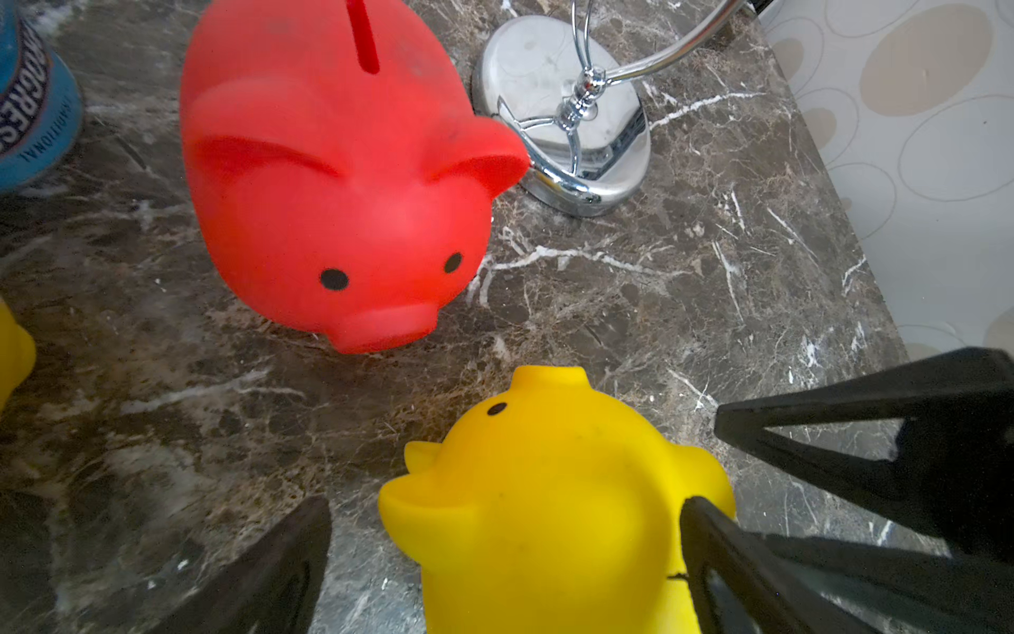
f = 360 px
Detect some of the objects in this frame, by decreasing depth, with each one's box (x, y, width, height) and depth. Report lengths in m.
chrome metal stand: [472, 0, 271, 217]; 0.248 m
yellow piggy bank: [379, 366, 356, 268]; 0.096 m
red piggy bank: [180, 0, 349, 353]; 0.089 m

